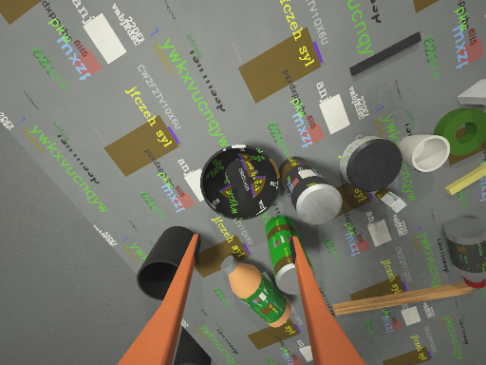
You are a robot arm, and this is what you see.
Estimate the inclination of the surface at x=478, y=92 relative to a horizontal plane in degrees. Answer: 90 degrees
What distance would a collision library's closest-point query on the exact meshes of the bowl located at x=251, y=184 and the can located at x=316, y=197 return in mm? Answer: 5 millimetres
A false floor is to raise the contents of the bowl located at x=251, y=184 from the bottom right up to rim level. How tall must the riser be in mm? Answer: 47 millimetres
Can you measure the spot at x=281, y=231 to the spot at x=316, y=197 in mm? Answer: 124 millimetres
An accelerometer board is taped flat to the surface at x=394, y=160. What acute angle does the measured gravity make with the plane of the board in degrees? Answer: 90 degrees
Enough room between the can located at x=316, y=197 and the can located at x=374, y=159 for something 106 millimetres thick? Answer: Nope
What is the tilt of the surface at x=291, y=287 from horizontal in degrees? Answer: 1 degree
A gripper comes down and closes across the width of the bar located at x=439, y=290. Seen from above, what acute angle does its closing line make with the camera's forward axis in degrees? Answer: 12 degrees
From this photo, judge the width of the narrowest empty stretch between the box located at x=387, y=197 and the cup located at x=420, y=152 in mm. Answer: 47 millimetres
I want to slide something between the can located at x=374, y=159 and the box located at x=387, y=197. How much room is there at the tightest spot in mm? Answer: 7 millimetres
